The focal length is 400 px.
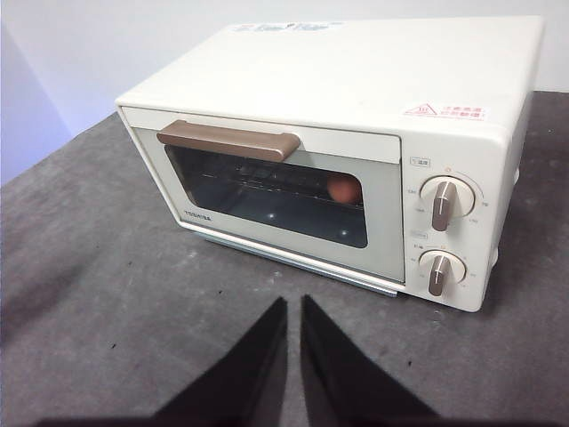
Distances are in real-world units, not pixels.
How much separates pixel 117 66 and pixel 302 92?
85.3cm

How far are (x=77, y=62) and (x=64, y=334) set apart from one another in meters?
0.877

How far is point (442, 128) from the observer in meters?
0.254

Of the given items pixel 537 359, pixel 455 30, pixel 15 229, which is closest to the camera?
pixel 537 359

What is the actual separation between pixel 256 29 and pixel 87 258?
37.1cm

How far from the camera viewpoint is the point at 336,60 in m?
0.367

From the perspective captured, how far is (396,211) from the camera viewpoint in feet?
1.042

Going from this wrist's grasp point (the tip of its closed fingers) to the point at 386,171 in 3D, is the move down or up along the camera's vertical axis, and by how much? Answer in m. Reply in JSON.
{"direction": "up", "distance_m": 0.060}

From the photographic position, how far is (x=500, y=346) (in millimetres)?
350

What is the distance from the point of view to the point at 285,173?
53.7cm

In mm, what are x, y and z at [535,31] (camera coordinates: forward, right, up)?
(334, 203, 151)

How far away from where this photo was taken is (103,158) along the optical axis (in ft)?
2.473

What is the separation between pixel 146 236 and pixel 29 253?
6.95 inches

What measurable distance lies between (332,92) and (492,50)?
5.21 inches

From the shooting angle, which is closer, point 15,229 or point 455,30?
point 455,30

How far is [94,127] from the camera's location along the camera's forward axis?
870 millimetres

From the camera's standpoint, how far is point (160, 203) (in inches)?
24.01

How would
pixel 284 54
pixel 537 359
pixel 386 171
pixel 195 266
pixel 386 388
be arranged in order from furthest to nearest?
pixel 195 266, pixel 284 54, pixel 537 359, pixel 386 171, pixel 386 388

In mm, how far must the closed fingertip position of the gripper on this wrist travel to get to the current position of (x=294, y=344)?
284

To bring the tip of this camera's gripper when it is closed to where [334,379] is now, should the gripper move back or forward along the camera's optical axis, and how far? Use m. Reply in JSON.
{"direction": "back", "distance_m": 0.048}

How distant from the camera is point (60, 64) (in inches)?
43.68

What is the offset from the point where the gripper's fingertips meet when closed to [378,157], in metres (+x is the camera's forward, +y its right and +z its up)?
(0.166, 0.061, 0.069)

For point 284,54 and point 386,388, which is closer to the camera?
point 386,388

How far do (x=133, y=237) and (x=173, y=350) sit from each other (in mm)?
210

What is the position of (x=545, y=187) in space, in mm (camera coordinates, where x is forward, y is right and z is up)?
(481, 303, 30)

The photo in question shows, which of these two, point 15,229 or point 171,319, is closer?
point 171,319

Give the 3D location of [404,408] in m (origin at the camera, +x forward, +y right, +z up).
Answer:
(0.067, 0.019, -0.033)
